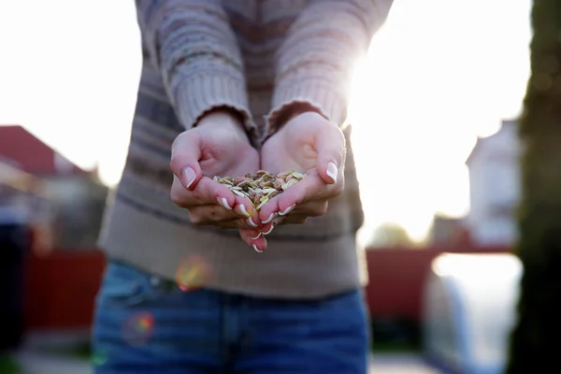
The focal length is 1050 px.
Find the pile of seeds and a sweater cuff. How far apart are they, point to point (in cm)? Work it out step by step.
Pile of seeds: pixel (261, 185), depth ≈ 112.8 cm
Sweater cuff: pixel (211, 99), depth ≈ 118.8 cm
Difference in the image plane ≈ 11.3 cm
Depth difference = 118.8 - 112.8 = 6.0 cm
Straight-line distance = √(difference in the image plane² + depth difference²) = √(11.3² + 6.0²) = 12.8 cm
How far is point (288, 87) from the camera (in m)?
1.221
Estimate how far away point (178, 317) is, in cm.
122.8
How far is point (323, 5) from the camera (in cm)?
128.6
